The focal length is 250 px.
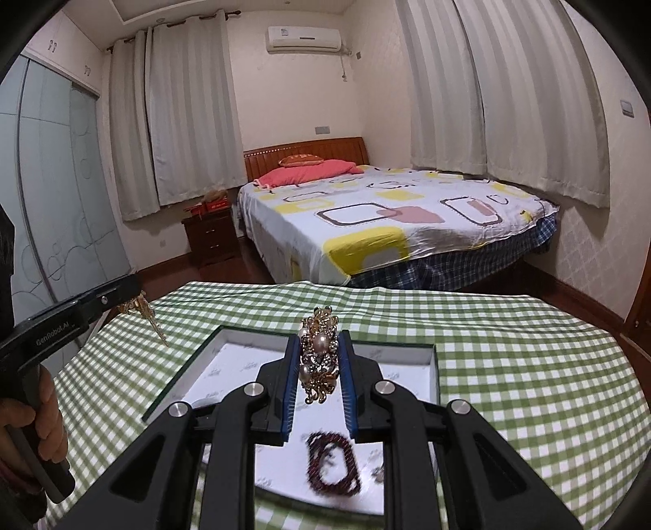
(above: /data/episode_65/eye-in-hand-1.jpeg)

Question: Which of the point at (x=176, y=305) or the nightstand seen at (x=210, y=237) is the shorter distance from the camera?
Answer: point at (x=176, y=305)

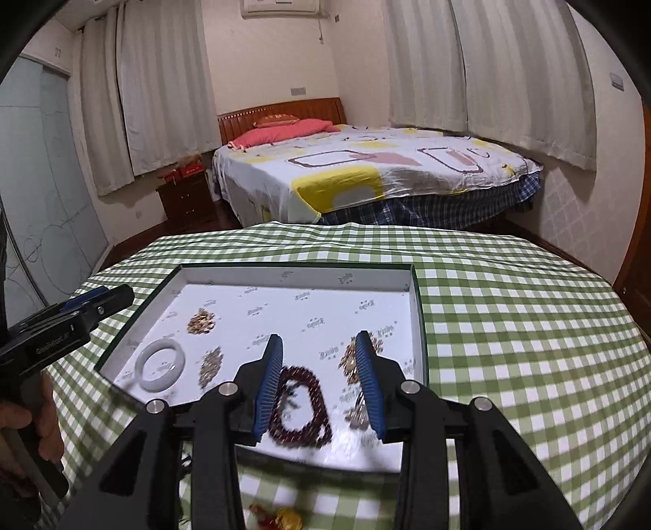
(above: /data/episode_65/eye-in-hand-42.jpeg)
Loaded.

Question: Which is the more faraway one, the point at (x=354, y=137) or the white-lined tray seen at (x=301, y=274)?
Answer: point at (x=354, y=137)

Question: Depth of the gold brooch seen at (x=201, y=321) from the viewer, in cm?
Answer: 28.1

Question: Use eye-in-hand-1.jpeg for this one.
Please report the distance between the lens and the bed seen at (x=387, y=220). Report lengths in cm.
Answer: 66.4

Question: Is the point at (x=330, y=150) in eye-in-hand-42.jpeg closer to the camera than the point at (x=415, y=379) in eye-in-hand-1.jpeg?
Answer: Nope

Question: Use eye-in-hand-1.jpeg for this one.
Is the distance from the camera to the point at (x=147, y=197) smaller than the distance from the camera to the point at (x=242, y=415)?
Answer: Nope

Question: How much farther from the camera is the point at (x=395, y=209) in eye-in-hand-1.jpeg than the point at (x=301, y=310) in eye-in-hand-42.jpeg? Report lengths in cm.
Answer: 49.4

